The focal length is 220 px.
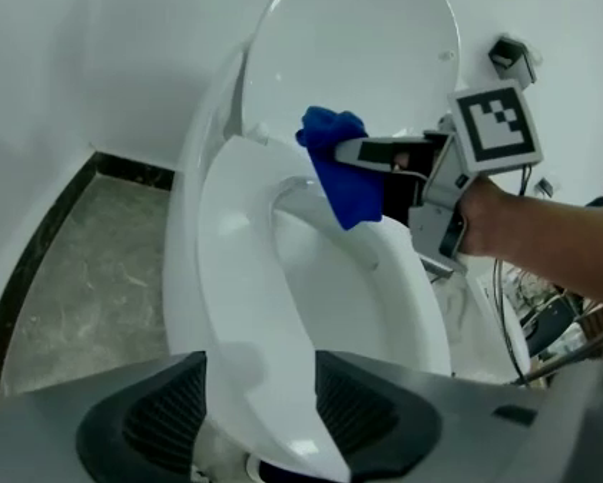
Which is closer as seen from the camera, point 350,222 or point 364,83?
point 350,222

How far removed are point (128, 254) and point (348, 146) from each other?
566 mm

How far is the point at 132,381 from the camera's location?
0.053 m

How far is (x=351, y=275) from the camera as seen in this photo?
42.5cm

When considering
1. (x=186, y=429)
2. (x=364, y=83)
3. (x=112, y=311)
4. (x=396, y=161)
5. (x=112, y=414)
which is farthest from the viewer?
(x=112, y=311)

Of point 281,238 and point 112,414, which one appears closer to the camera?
point 112,414

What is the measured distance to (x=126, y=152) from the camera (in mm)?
512

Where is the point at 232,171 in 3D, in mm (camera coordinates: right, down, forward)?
(-72, -76, 216)

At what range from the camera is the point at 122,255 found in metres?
0.441

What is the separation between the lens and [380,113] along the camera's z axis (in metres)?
0.344

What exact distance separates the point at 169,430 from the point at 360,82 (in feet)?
1.427

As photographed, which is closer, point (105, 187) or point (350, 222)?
point (350, 222)

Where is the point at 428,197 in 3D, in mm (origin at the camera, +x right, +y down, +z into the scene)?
(106, -37, 170)

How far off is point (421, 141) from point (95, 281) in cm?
64.2

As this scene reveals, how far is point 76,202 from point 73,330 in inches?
15.06

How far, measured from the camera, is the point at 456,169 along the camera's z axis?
0.150 meters

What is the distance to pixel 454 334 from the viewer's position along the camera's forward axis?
963mm

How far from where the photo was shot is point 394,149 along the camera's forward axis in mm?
187

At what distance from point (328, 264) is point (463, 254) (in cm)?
27.6

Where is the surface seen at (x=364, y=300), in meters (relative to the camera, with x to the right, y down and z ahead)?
(0.118, 0.108, 0.394)

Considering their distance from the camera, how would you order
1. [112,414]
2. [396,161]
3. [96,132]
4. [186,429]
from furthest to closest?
[96,132], [396,161], [186,429], [112,414]

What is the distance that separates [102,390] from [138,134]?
71.1 cm

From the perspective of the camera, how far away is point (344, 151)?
0.219 m
